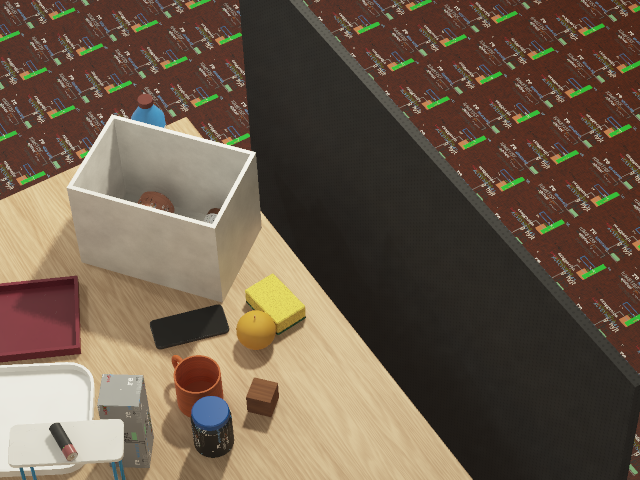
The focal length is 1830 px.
> How far from the camera would you say the battery at (63,441) is? Tell me briefly.
Close to 10.0 ft.
> Checking: how far is the mug at (195,380) from my camera right now? Tell me briefly.
That's 11.1 ft.
> How far is the sponge at (276,303) from where the picture was taken? Tell me briefly.
It's 11.4 ft away.
> Between the spot at pixel (393,254) and the spot at pixel (8,157), which is nearer the lens? Tell me briefly.
Going with the spot at pixel (393,254).
> Estimate how far from the lens the phone at (189,326) is. Tell me briefly.
The camera is 11.4 ft from the phone at (189,326).
> camera to the spot at pixel (218,447) distance pls
Tell me briefly.
Approximately 10.7 ft.
> Say the depth of the spot at pixel (45,391). Tell me briefly.
It's roughly 11.1 ft from the lens.
> Tell me the distance from the camera to the spot at pixel (146,467). Tell me briefly.
Close to 10.7 ft.
